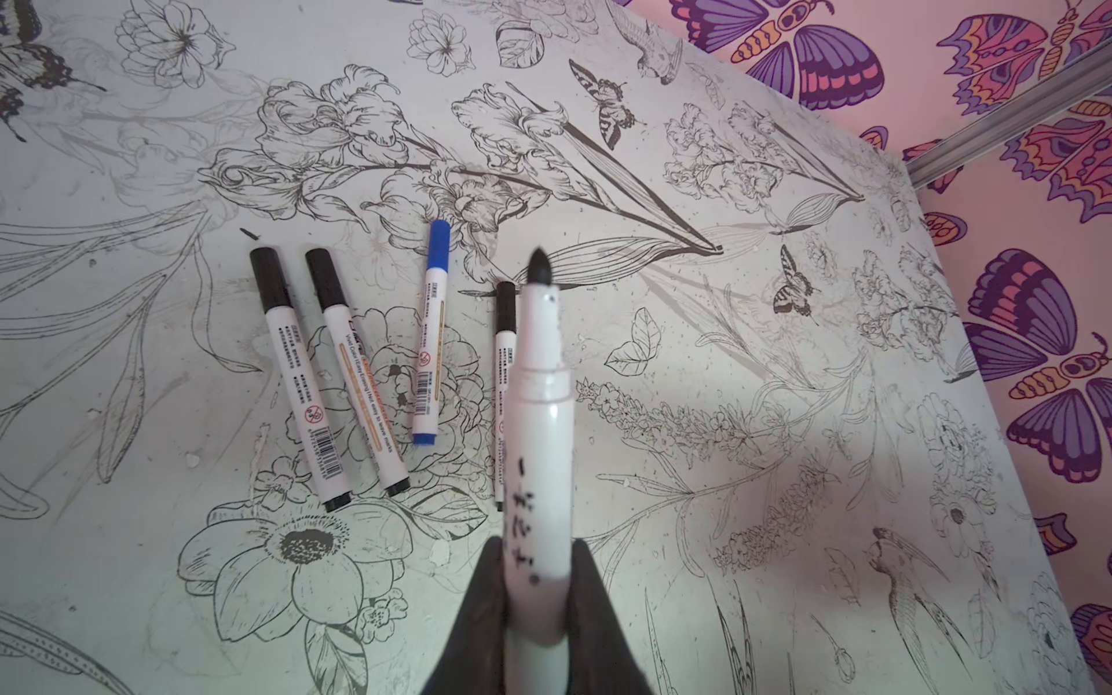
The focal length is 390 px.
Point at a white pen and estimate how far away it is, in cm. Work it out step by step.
Position in the image: (538, 399)
Endpoints: (505, 471), (572, 472)
Apparent size = √((572 - 505)² + (472 - 471)²) = 67 px
True size ≈ 1.2 cm
Distance = focal length · true size / apparent size = 390 · 1.2 / 67 = 7.0 cm
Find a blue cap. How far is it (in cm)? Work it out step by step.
Position in the image: (442, 230)
Endpoints: (437, 267), (441, 219)
Apparent size = √((441 - 437)² + (267 - 219)²) = 48 px
True size ≈ 3.2 cm
Distance = focal length · true size / apparent size = 390 · 3.2 / 48 = 26.0 cm
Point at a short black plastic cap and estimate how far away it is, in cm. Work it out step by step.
Position in the image: (326, 281)
Endpoints: (316, 248), (333, 305)
Apparent size = √((333 - 316)² + (305 - 248)²) = 59 px
True size ≈ 3.3 cm
Distance = focal length · true size / apparent size = 390 · 3.3 / 59 = 21.8 cm
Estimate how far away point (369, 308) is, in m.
0.239
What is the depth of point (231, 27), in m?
0.257
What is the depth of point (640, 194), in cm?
36.6
